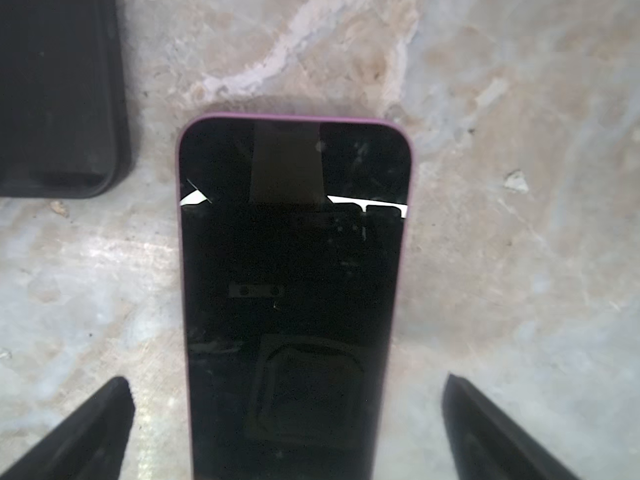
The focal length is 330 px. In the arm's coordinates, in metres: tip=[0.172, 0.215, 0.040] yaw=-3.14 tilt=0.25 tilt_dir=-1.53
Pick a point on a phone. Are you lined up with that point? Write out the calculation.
Phone: at (295, 269)
Going straight down, the gripper lands at: (285, 347)
Offset right in the image ≈ 0.003 m
Offset up in the image ≈ 0.028 m
Image right, in the arm's axes = (cos(yaw), sin(yaw)) = (cos(-3.14), sin(-3.14)) = (-1.000, -0.002)
Image up, in the arm's axes = (-sin(yaw), cos(yaw)) = (0.002, -1.000)
Move = offset right × image right + offset up × image up = 0.003 × (-1.000, -0.002) + 0.028 × (0.002, -1.000) = (-0.003, -0.028) m
Target = tip + move = (0.172, 0.215) + (-0.003, -0.028) = (0.169, 0.187) m
Distance to move = √((-0.003)² + (-0.028)²) = 0.028 m
Lined up (within 0.02 m)? 0.028 ≥ 0.02, so no
